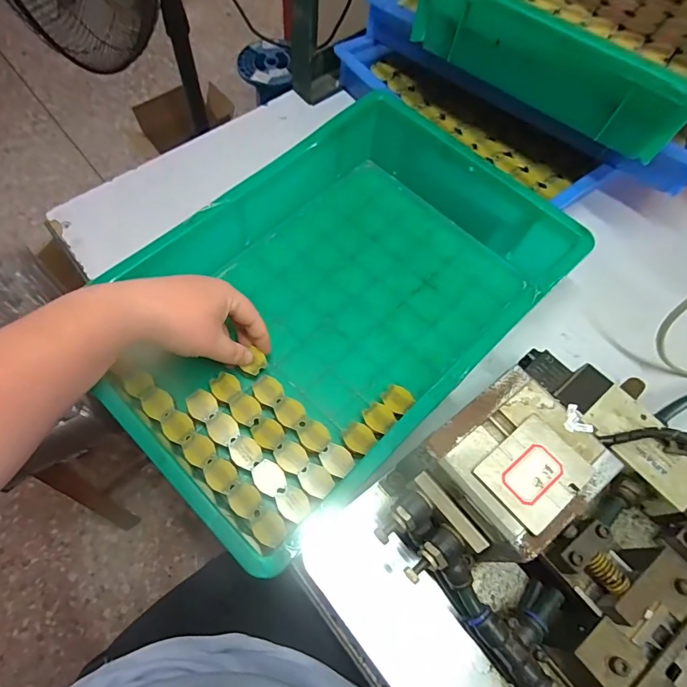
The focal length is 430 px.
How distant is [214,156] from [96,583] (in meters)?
0.98

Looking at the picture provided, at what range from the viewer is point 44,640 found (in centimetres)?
85.4

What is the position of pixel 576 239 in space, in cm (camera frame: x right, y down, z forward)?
(22.1, -9.6, 44.6)

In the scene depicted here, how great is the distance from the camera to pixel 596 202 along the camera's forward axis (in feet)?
1.90

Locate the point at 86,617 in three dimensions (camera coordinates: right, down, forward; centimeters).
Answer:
(-60.2, 64.3, 88.7)

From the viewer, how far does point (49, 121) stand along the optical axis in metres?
1.50

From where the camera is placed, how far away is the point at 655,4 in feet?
1.74

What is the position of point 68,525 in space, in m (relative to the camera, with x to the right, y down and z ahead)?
(-0.686, 0.453, 0.961)

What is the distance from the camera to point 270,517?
0.35 metres

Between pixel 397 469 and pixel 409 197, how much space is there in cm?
34.8

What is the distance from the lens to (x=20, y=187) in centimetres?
141.5

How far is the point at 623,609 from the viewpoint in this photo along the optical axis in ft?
0.85

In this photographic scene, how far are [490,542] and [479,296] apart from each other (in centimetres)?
28.3

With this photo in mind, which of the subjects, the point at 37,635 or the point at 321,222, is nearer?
the point at 321,222

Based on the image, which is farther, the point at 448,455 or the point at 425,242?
the point at 425,242

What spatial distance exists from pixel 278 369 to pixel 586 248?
316 millimetres

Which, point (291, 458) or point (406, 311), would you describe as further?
point (406, 311)

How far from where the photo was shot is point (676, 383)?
0.46 metres

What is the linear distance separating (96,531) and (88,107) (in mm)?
1475

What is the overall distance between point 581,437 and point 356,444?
175 millimetres

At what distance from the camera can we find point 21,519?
0.96 metres

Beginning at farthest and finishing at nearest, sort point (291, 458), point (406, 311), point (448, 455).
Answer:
point (406, 311) > point (291, 458) > point (448, 455)

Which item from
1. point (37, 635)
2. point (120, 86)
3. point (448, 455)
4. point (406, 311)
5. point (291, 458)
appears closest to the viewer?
point (448, 455)
